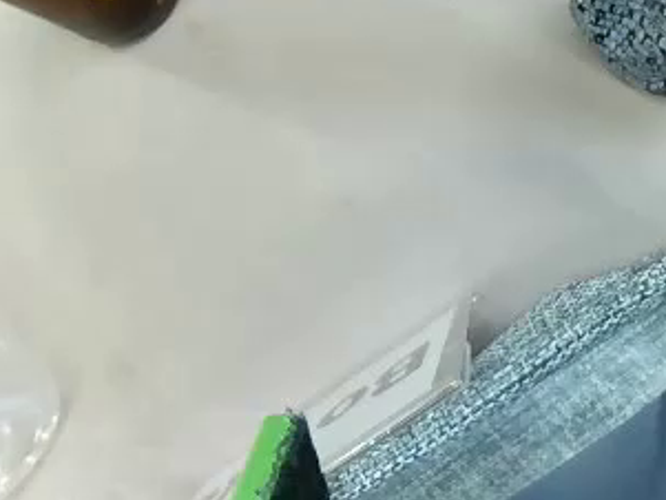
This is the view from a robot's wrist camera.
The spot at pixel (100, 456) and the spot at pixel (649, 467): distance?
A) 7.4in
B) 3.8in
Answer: A
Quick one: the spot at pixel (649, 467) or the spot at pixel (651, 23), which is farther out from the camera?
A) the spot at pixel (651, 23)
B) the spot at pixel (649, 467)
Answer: B
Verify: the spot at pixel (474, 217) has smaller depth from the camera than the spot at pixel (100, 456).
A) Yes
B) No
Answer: A
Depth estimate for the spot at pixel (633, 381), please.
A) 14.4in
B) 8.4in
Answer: B
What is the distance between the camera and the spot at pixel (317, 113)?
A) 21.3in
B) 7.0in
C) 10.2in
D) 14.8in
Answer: C
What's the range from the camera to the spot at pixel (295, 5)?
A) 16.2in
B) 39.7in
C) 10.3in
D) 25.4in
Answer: C
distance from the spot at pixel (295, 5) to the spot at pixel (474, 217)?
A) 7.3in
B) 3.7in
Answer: B
